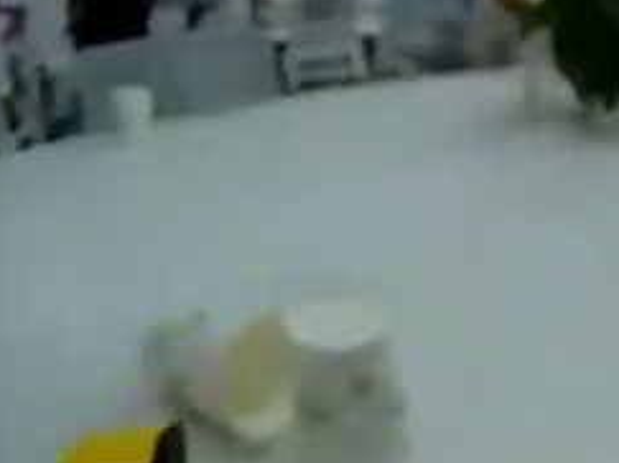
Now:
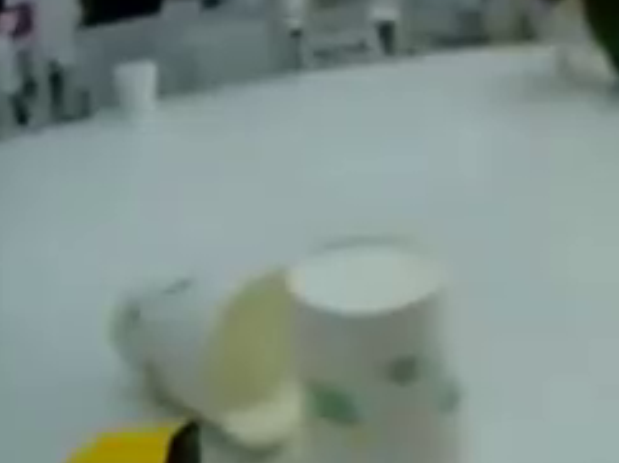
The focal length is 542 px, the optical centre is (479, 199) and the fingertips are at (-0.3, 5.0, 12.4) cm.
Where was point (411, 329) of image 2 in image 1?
[368, 359]
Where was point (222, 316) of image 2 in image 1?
[232, 348]
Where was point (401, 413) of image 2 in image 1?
[365, 420]
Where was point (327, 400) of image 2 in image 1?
[312, 409]
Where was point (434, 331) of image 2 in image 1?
[389, 366]
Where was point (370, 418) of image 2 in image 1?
[343, 423]
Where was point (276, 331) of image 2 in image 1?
[272, 356]
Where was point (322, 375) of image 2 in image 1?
[309, 393]
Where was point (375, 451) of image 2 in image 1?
[349, 449]
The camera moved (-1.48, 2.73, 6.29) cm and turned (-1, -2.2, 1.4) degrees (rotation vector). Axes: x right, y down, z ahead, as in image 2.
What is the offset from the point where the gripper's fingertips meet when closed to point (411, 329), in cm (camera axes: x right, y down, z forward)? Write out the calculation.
Same point in image 1: (368, 359)
Lens distortion: too large to triangulate
Depth by eye ≈ 16.1 cm
Right of the camera ≈ -2.1 cm
Down from the camera ≈ 4.0 cm
Offset = (right, down, depth) - fingertips = (-2.1, 4.0, 16.1) - (-0.3, 5.0, 12.4) = (-1.8, -1.0, 3.7) cm
Is that point where the fingertips would close? no
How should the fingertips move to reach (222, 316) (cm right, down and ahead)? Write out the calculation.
Same point in image 1: (232, 348)
Lens distortion: too large to triangulate
Depth by eye ≈ 18.1 cm
Right of the camera ≈ -9.5 cm
Down from the camera ≈ 4.3 cm
Offset = (right, down, depth) - fingertips = (-9.5, 4.3, 18.1) - (-0.3, 5.0, 12.4) = (-9.2, -0.7, 5.7) cm
Is that point where the fingertips would close? no
